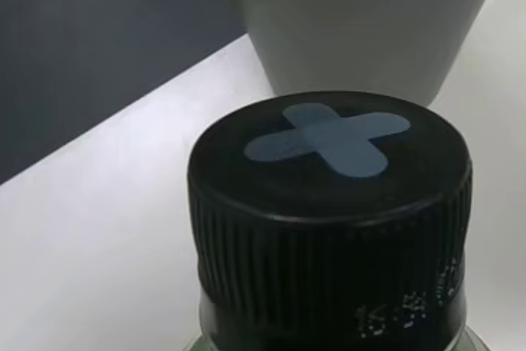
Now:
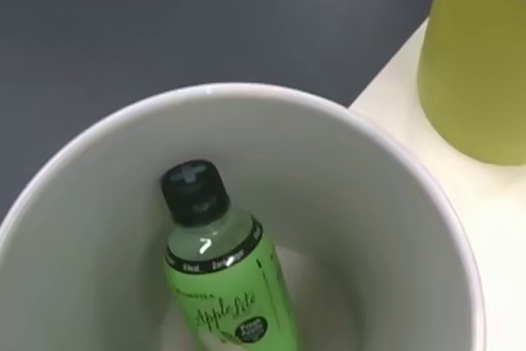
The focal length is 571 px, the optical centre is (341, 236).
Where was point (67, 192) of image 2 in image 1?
out of view
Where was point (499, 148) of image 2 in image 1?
out of view
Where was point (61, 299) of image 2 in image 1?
out of view
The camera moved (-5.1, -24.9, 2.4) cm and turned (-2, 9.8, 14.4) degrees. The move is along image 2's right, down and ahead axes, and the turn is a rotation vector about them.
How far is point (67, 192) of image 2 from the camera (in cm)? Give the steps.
In image 1: out of view, so can't triangulate
Depth: about 25.2 cm
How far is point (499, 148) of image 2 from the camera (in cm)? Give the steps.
In image 1: out of view, so can't triangulate
Depth: about 47.3 cm
